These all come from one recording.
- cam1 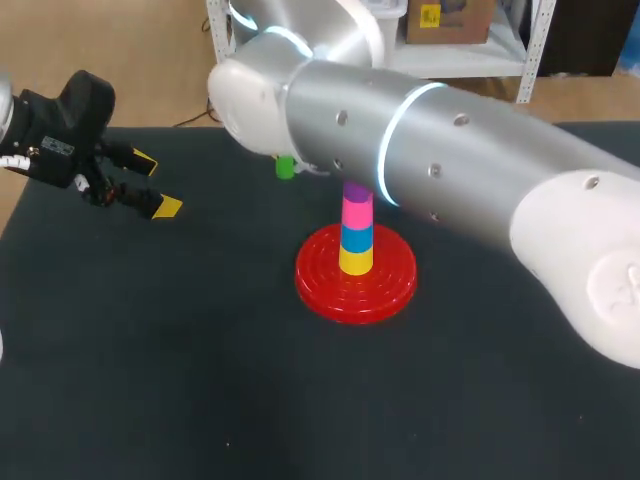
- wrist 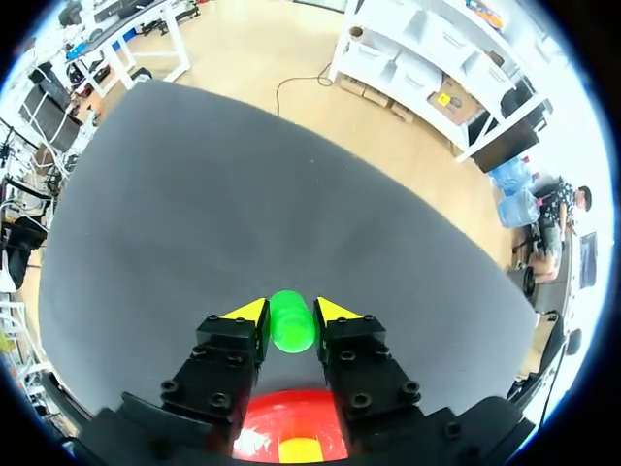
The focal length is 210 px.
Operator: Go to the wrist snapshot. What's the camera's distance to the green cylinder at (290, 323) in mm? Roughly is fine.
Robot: 98
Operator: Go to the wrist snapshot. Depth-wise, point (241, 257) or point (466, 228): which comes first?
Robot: point (241, 257)
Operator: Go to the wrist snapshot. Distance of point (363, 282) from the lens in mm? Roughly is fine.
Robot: 192
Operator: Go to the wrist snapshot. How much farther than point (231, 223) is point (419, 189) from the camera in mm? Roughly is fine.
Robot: 867
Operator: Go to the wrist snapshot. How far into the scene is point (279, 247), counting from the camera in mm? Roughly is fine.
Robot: 192
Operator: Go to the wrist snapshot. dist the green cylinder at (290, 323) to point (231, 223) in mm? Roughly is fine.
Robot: 123
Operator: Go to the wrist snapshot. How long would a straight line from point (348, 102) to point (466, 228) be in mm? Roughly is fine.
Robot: 1155
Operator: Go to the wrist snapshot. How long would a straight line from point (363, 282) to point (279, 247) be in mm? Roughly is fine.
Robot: 90
